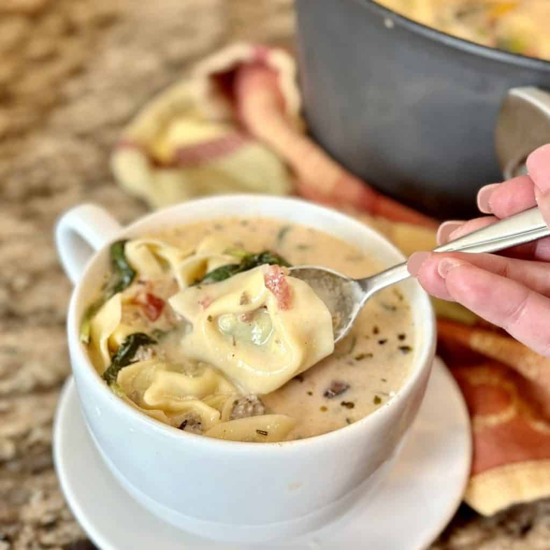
wondering how long the diced tomato piece at (278, 286) is
Give it in centimetres.
=> 1.5 cm
Exceeds 20 cm in width: the white soup bowl at (218, 464)? Yes or no?
=> No
What distance separates the white soup bowl at (218, 464) from the diced tomato piece at (278, 286)? Give it in centimetres.
=> 6.3 cm
Width of the tortellini on spoon please. Give it in centimetres.
=> 4.0 cm
